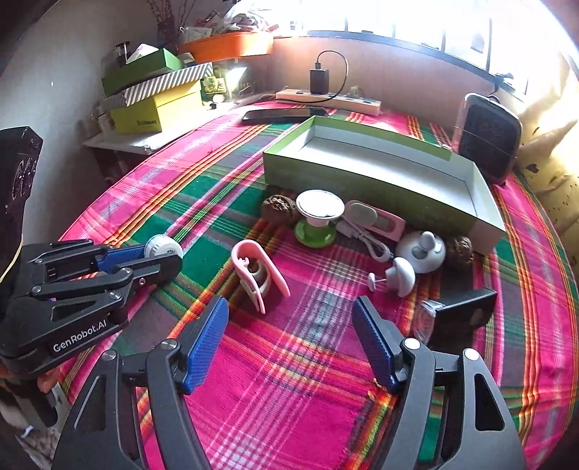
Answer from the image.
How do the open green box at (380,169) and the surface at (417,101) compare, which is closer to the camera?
The open green box at (380,169).
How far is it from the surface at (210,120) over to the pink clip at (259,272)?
400 millimetres.
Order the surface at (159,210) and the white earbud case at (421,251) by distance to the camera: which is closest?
The white earbud case at (421,251).
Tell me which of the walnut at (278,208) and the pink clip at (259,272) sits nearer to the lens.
The pink clip.
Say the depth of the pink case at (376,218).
157 millimetres.
